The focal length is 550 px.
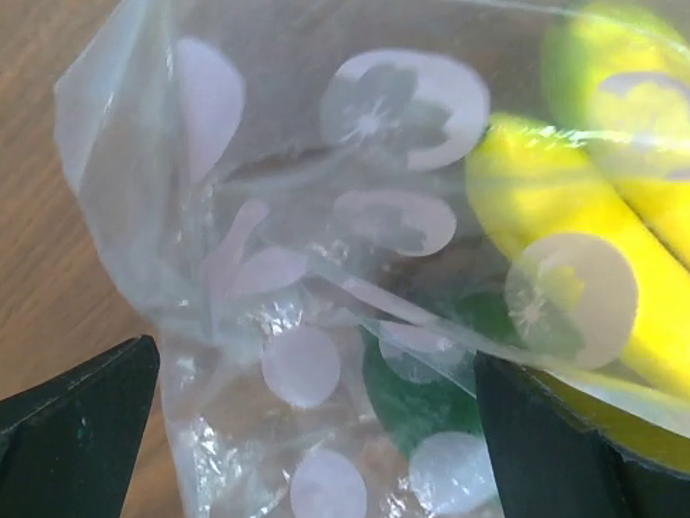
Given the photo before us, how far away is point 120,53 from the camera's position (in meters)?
0.157

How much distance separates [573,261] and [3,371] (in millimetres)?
212

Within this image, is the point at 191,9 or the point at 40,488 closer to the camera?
the point at 40,488

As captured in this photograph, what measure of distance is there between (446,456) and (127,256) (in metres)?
0.123

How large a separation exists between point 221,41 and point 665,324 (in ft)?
0.484

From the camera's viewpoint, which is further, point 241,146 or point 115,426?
point 241,146

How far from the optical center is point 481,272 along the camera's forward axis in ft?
0.500

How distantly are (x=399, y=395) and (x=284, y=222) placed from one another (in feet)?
0.200

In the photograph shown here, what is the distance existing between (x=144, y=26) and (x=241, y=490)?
0.150 meters

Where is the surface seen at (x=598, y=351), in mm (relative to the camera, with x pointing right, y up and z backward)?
(69, -25, -150)

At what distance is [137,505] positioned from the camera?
257mm

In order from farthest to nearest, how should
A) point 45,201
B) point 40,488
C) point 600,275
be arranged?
point 45,201, point 600,275, point 40,488

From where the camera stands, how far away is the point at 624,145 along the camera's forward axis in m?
0.146

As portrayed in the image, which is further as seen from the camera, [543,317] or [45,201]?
[45,201]

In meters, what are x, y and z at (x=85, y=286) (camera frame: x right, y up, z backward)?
(-0.093, -0.010, -0.197)

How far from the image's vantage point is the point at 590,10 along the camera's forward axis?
0.149 meters

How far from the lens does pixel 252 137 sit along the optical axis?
0.525 feet

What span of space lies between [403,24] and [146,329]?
139 mm

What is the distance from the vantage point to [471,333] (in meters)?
0.149

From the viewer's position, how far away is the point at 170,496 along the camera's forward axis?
254 mm

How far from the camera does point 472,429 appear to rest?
16.0 cm

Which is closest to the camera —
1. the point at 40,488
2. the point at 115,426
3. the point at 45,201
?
the point at 40,488

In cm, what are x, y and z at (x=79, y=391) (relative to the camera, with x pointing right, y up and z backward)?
(-5.1, -2.5, -10.5)
